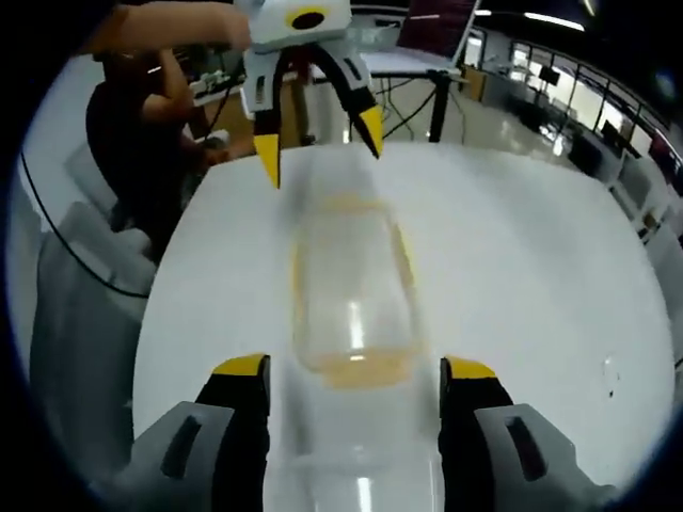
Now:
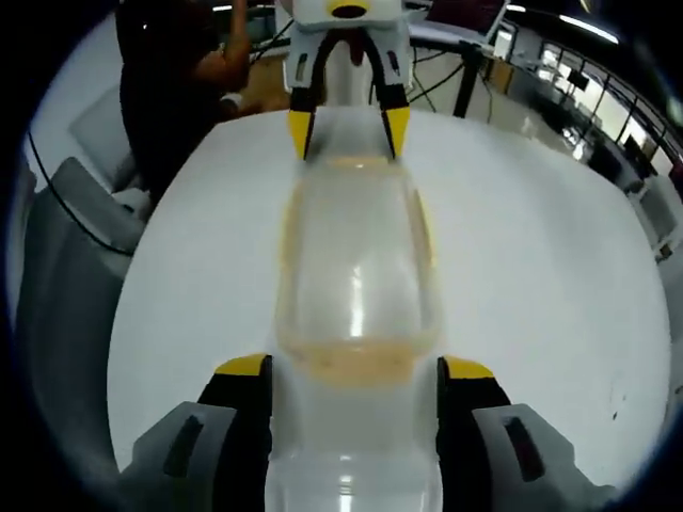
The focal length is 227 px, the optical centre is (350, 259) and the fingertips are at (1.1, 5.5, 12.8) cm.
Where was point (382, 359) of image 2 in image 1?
[380, 365]
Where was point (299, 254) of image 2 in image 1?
[308, 285]
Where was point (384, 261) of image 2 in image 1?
[375, 285]
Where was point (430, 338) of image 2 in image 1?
[418, 349]
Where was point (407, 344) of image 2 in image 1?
[399, 352]
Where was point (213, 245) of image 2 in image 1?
[227, 283]
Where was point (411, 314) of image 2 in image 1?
[402, 328]
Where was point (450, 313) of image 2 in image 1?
[433, 324]
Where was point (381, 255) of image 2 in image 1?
[371, 280]
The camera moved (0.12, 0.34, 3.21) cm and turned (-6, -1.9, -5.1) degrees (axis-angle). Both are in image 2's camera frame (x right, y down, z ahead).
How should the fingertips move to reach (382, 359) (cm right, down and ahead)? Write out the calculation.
In image 1: (380, 365)
Lens distortion: too large to triangulate
Estimated depth ≈ 13.2 cm
Right of the camera ≈ 2.0 cm
Down from the camera ≈ 6.3 cm
From the fingertips = (right, down, depth) - fingertips = (2.0, 6.3, 13.2) - (1.1, 5.5, 12.8) = (0.9, 0.8, 0.4) cm
Would closing now pinch that exact spot? yes
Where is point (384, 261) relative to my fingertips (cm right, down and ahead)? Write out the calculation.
In image 1: (375, 285)
Lens distortion: small
With the camera's turn undone = (375, 285) rotated by (6, 1.9, 5.1) degrees = (381, 264)
Shift in x = 381 - 384 = -3 px, too small to triangulate
Estimated depth ≈ 16.7 cm
Right of the camera = (x - centre x) × depth / focal length = (384 - 350) × 16.7 / 227 = 2.5 cm
Down from the camera = (y - centre y) × depth / focal length = (261 - 259) × 16.7 / 227 = 0.1 cm
From the fingertips = (right, down, depth) - fingertips = (2.5, 0.1, 16.7) - (1.1, 5.5, 12.8) = (1.4, -5.4, 3.9) cm
Would closing now pinch that exact spot? no
